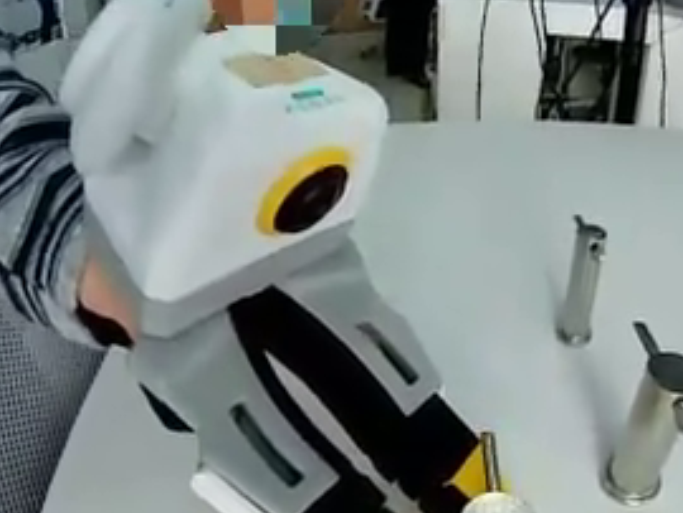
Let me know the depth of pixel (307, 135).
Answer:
Its depth is about 11.5 centimeters.
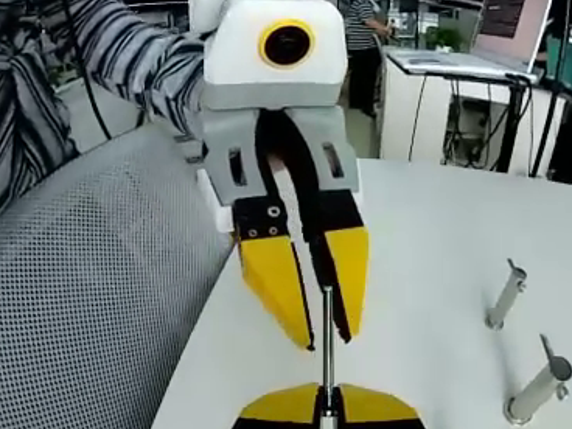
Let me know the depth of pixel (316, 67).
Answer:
Its depth is about 15.8 centimeters.
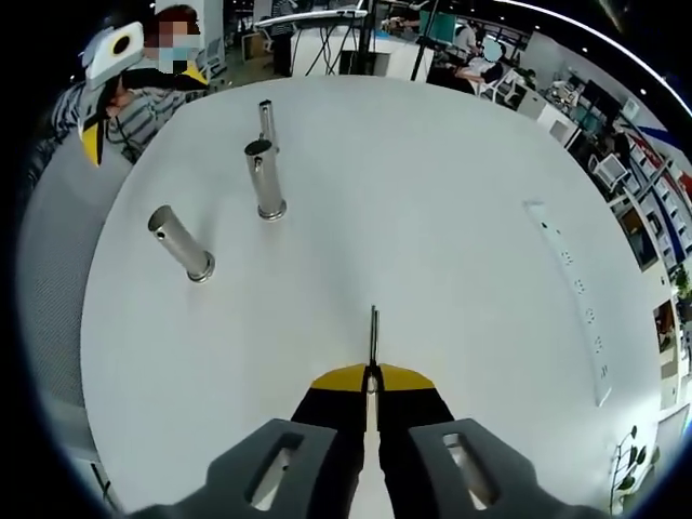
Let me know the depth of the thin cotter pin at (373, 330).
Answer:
Its depth is about 14.5 centimeters.
